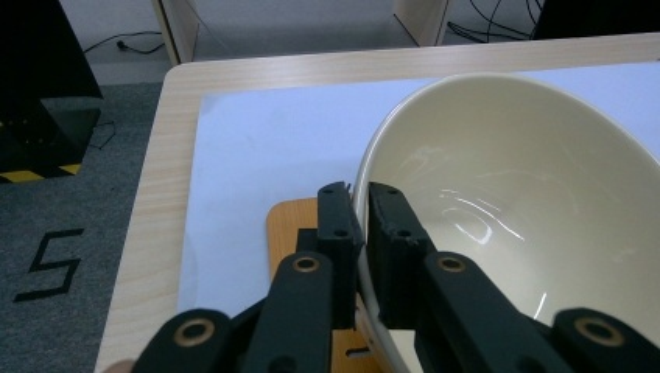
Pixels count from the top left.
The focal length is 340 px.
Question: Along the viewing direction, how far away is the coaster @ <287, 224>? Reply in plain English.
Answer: 18.8 cm or so.

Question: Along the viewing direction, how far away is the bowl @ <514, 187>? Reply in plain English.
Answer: 13.3 cm or so.

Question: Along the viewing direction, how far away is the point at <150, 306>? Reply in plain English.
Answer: 17.8 cm or so.

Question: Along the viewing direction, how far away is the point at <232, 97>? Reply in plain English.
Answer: 27.4 cm or so.

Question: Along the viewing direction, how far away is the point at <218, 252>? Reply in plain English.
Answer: 17.9 cm or so.

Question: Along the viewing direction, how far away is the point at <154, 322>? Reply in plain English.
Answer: 17.3 cm or so.

